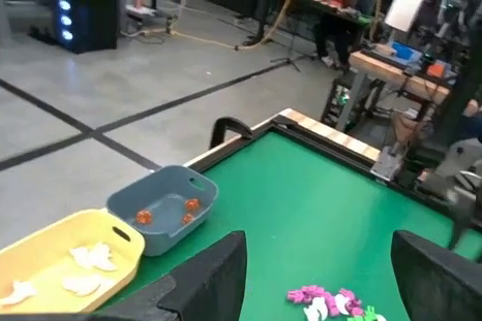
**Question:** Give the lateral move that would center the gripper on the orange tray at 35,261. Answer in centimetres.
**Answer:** 29.7 centimetres to the left, more or less.

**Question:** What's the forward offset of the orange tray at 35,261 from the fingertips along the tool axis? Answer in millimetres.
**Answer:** Around 226 millimetres forward.

